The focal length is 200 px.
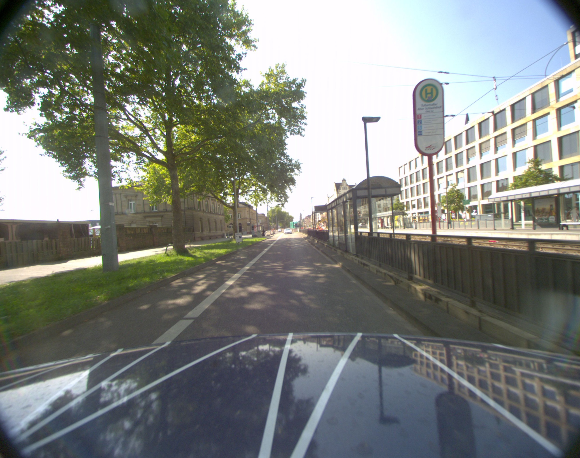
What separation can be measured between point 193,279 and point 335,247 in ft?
23.7

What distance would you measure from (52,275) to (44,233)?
8.40 m

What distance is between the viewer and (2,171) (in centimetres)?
2033

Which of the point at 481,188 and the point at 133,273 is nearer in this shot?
the point at 133,273

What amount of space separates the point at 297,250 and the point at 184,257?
23.8 ft

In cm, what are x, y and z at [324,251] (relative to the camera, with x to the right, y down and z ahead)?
(205, 122, 1252)

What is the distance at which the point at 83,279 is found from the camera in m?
7.50

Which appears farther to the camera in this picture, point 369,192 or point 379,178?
point 379,178

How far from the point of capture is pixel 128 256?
1523 cm

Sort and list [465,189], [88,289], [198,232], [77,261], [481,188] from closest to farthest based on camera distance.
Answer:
[88,289] → [77,261] → [198,232] → [481,188] → [465,189]

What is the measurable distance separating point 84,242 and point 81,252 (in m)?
0.76

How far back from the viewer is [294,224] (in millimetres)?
71602

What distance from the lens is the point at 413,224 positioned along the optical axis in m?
29.1

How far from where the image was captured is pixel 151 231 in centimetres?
2317

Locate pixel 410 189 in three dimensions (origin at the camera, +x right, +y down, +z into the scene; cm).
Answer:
(3479, -1210, 5959)

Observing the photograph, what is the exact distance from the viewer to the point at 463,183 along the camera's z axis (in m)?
41.7

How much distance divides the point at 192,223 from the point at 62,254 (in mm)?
19538

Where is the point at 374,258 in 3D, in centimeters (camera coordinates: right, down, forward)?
(239, 79, 587)

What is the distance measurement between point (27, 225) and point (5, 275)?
5513 millimetres

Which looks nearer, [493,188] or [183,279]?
[183,279]

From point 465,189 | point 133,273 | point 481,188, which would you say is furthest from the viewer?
point 465,189

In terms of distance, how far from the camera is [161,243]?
24633mm

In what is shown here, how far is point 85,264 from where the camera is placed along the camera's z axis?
1192 centimetres
